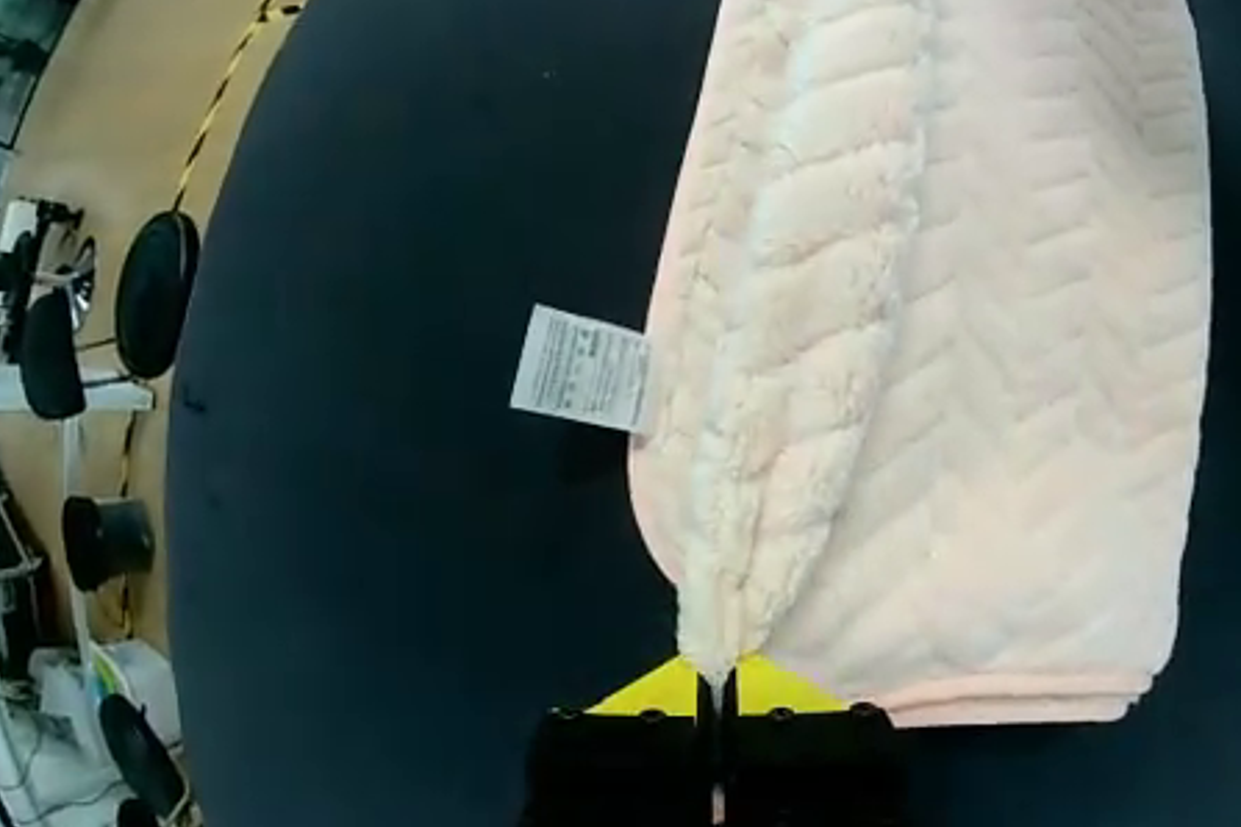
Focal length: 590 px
**Question:** Give your best guess for how wide the small white label is. I need it in cm.
**Answer:** 3.8 cm

